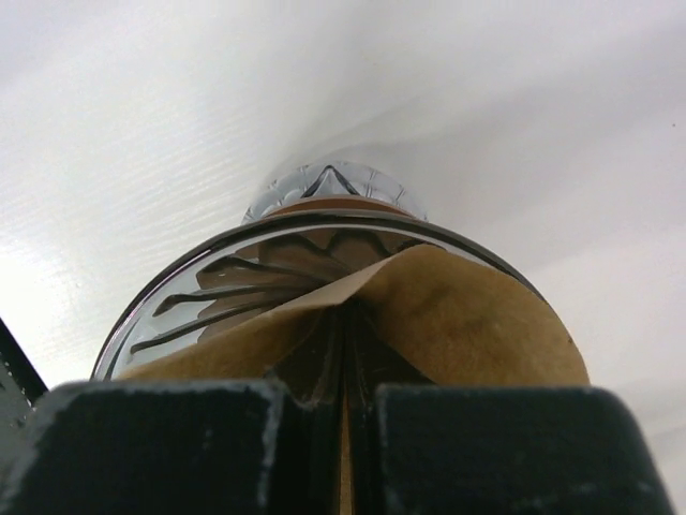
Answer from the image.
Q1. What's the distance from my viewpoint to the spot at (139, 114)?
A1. 228 mm

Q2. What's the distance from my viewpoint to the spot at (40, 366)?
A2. 261 mm

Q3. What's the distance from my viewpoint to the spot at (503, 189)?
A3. 241 mm

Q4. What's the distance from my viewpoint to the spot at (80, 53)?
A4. 221 mm

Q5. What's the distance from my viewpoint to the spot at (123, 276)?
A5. 249 mm

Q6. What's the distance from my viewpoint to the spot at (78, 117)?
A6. 228 mm

